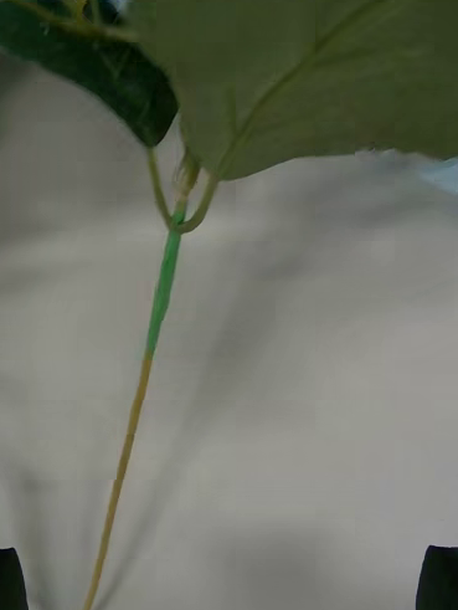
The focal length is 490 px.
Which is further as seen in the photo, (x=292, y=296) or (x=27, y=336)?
(x=27, y=336)

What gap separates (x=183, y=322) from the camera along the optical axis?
0.159m

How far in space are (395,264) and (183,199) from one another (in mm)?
67

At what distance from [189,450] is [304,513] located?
0.042 m

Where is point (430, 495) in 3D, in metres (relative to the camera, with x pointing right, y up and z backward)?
(0.060, -0.057, -0.145)

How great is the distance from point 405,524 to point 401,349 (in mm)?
54

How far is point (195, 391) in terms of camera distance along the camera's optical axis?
0.523ft

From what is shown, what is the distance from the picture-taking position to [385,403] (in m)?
0.146

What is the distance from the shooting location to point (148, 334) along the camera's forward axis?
162 mm

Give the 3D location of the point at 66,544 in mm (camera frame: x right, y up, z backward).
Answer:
(-60, -89, -175)

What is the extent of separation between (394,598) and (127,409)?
0.340ft

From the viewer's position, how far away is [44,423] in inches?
6.83

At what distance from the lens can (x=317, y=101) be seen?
0.092 meters

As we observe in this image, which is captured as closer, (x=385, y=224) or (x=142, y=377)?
(x=385, y=224)

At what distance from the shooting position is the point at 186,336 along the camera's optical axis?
159 millimetres

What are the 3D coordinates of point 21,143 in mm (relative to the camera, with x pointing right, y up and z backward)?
(-72, 56, -167)

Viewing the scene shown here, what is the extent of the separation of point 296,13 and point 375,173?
0.241 feet

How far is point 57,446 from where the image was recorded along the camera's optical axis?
0.173 meters

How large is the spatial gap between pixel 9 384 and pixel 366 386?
12.6 cm

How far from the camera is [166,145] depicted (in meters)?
0.155
